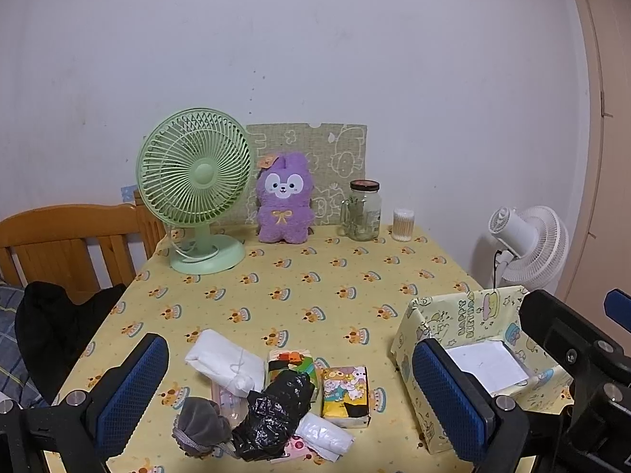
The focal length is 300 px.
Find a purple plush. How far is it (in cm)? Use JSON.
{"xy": [284, 200], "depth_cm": 66.8}
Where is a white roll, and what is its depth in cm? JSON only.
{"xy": [325, 435], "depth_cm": 24.2}
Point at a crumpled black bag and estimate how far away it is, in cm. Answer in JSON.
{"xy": [276, 413], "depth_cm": 23.8}
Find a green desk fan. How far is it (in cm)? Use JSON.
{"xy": [195, 190], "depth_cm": 46.5}
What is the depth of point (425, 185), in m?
0.771
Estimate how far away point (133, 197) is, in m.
0.725
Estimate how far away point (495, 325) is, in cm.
32.7
